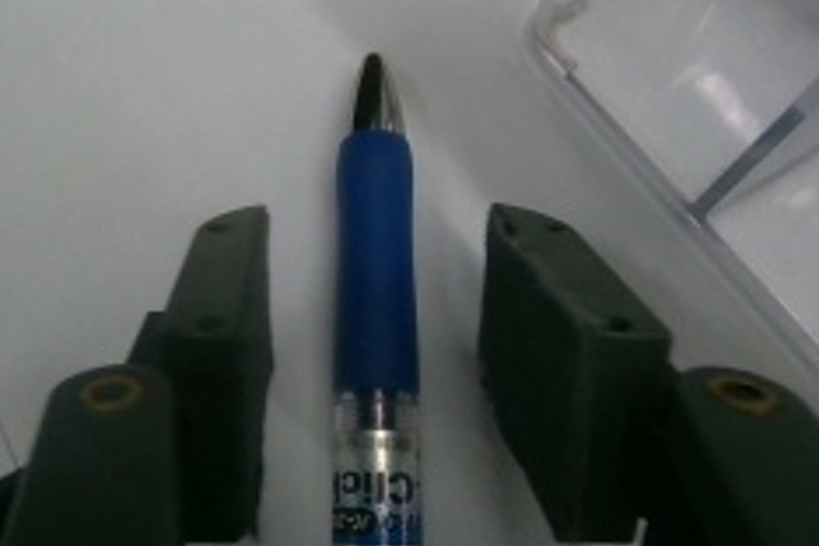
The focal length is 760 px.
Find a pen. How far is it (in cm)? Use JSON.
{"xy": [376, 376], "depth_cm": 10.0}
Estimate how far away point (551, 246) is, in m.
0.084
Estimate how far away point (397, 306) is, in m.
0.104
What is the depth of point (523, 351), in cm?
8.1
